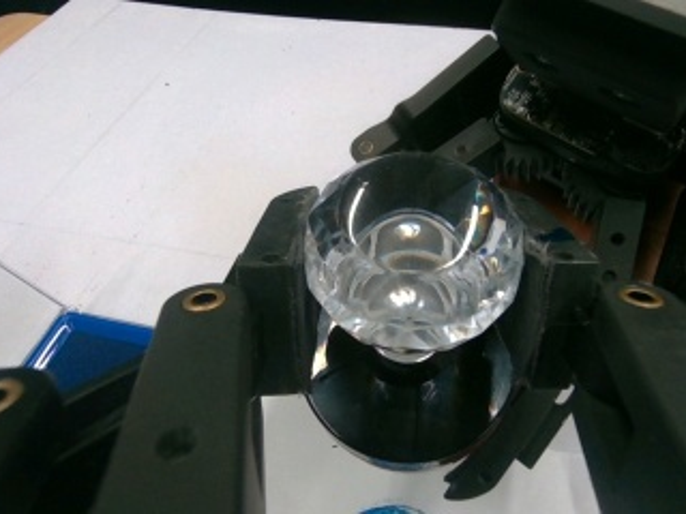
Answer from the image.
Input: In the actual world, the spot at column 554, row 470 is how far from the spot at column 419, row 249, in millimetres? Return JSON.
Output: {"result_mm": 149}
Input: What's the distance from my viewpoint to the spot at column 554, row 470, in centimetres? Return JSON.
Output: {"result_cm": 18.0}
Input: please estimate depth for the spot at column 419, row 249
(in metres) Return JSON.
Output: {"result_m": 0.081}
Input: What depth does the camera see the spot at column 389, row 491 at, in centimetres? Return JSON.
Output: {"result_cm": 18.0}
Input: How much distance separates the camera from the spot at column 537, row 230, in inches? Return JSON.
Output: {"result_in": 3.4}
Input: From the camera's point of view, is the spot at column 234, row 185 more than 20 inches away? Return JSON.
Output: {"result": false}
